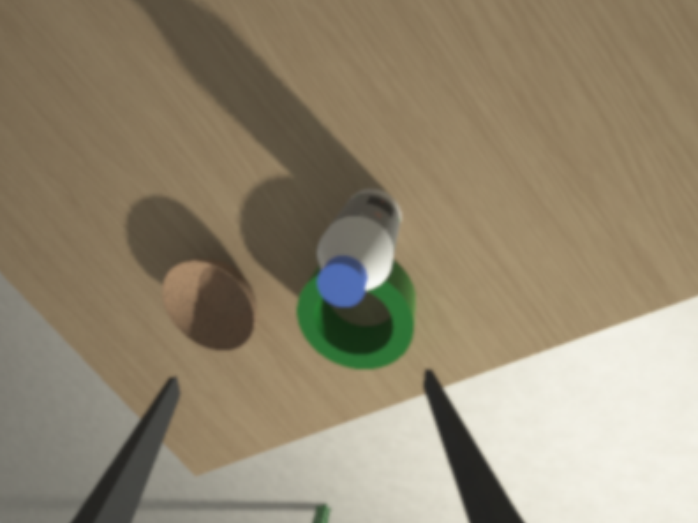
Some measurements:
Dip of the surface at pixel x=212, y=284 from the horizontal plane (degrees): 0
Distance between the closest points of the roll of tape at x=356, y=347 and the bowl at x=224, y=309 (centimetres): 5.2
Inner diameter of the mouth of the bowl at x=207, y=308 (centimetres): 11.5
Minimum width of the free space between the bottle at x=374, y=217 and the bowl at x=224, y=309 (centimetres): 11.9
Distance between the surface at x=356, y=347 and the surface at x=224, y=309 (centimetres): 17.5
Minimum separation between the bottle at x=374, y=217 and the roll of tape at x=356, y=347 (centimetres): 0.7
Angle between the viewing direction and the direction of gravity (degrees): 29
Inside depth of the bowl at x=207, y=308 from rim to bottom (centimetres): 3.8
